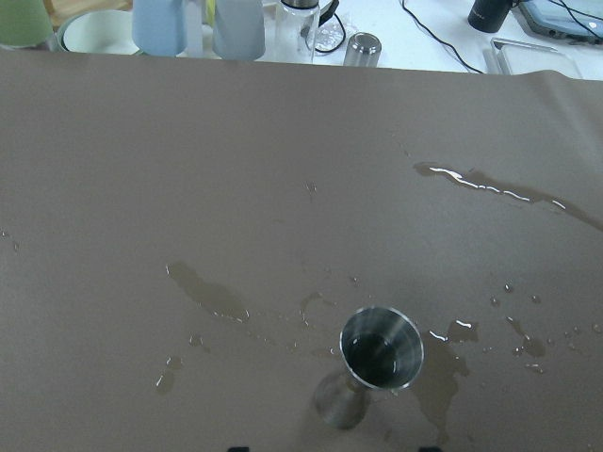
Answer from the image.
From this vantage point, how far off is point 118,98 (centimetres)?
Looks like 49 cm.
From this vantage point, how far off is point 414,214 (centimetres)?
Looks like 45 cm.
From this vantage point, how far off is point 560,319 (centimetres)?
Looks like 40 cm.
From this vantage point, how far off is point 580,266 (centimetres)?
Looks like 44 cm.
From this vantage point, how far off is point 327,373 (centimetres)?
Looks like 35 cm.
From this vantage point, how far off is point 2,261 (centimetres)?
Looks like 36 cm.
